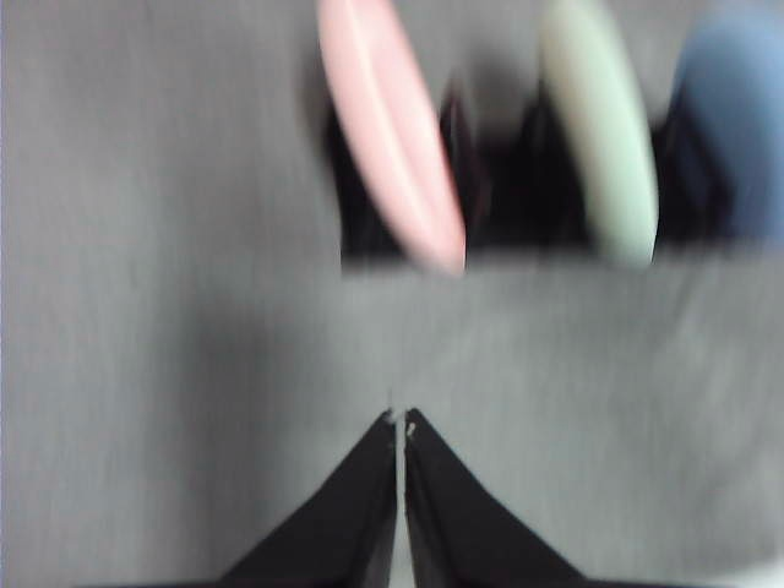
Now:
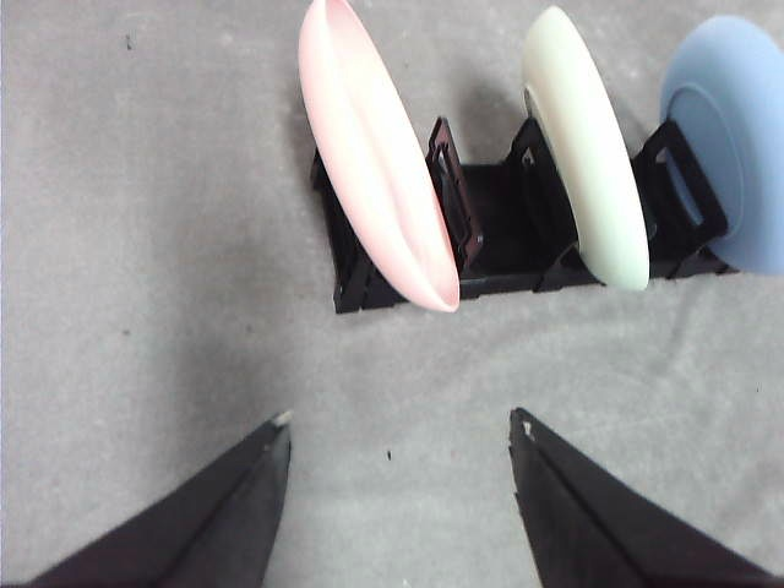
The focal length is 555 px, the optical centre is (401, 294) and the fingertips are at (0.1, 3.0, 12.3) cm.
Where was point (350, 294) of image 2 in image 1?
[357, 247]
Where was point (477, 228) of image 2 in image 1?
[486, 189]
